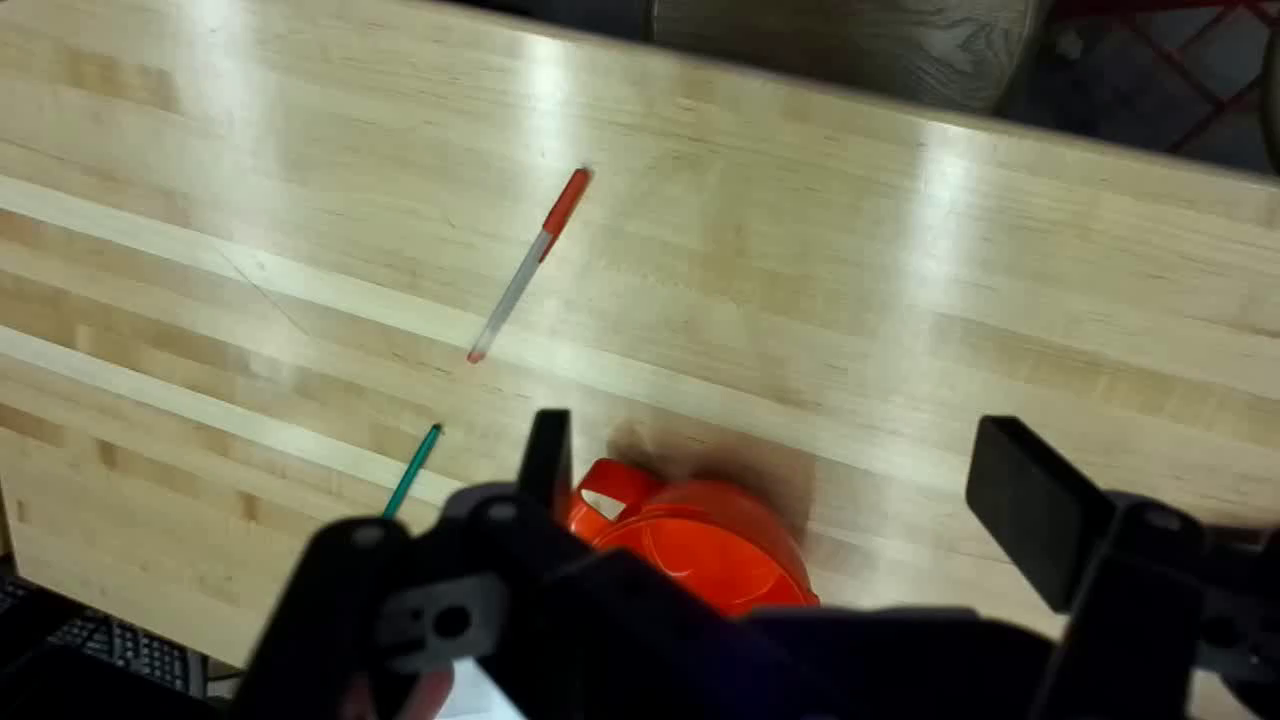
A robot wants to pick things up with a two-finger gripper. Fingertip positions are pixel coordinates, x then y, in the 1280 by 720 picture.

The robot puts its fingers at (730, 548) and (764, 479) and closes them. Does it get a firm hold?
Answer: Yes

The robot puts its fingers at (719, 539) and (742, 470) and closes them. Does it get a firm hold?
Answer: Yes

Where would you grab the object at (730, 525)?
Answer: [[725, 540], [746, 476]]

